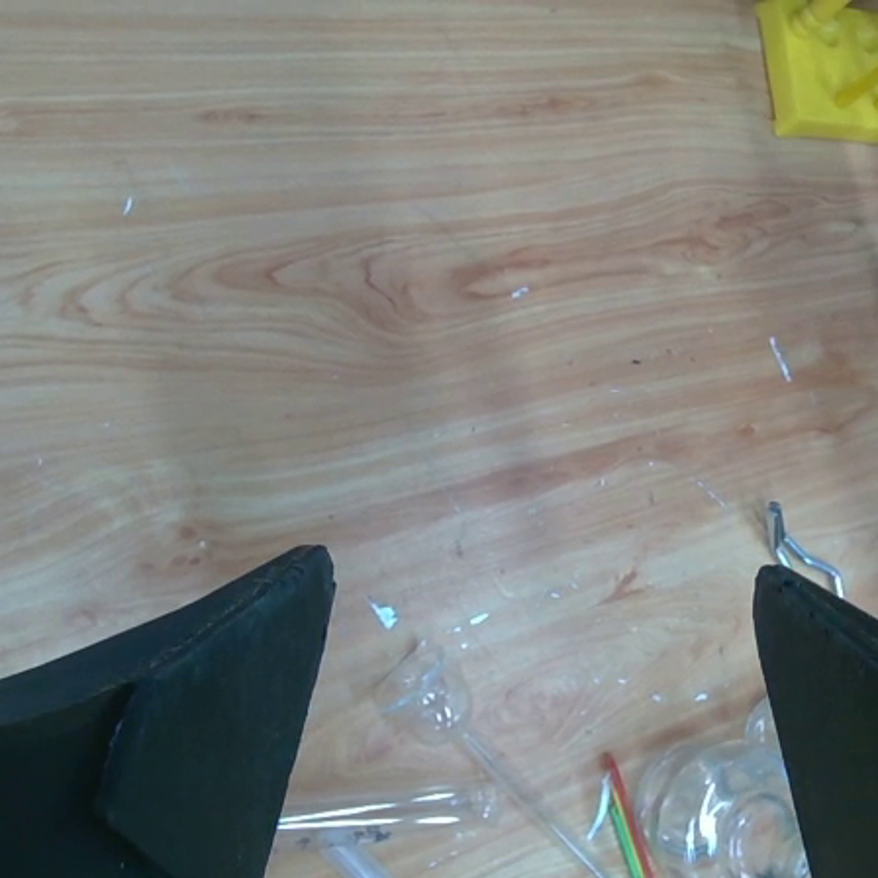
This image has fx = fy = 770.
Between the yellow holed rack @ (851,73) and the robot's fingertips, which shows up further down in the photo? The robot's fingertips.
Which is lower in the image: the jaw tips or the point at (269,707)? The point at (269,707).
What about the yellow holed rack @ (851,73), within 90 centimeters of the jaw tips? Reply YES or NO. YES.
